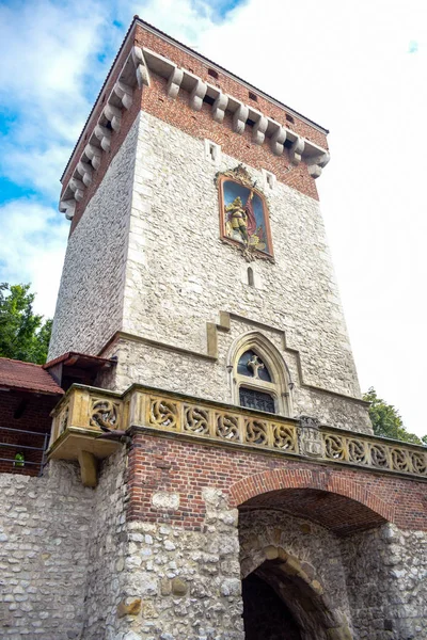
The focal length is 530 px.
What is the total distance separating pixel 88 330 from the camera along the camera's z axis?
12609mm

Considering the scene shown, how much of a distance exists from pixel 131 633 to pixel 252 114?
49.0 feet

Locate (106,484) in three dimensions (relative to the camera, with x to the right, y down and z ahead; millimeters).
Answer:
(-1706, 2623, 8461)

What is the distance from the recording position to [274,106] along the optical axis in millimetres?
18078

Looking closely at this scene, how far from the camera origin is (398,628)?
8734mm

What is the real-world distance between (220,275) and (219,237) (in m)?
1.32

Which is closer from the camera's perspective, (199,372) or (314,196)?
(199,372)

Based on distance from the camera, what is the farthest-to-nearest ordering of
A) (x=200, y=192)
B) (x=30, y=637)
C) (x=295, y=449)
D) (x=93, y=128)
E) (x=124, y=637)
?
(x=93, y=128), (x=200, y=192), (x=295, y=449), (x=30, y=637), (x=124, y=637)

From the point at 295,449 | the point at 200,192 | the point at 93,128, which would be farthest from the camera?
the point at 93,128

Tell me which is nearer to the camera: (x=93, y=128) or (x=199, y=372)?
(x=199, y=372)

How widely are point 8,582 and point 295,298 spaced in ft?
31.1

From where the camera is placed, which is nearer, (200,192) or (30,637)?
(30,637)

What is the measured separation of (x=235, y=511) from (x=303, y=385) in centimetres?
505

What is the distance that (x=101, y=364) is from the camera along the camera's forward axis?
988cm

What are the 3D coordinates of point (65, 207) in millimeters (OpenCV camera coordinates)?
(-5353, -4078, 19266)

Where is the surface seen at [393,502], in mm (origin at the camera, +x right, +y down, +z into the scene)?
(3270, 3328, 9672)

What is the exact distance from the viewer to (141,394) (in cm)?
797

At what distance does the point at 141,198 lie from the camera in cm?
1279

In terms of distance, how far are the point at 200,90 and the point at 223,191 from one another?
11.0 feet

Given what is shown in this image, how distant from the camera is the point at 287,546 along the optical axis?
9.80 metres

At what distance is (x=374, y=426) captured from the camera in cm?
2672

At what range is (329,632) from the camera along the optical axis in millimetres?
9789

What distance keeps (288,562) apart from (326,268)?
8.92 m
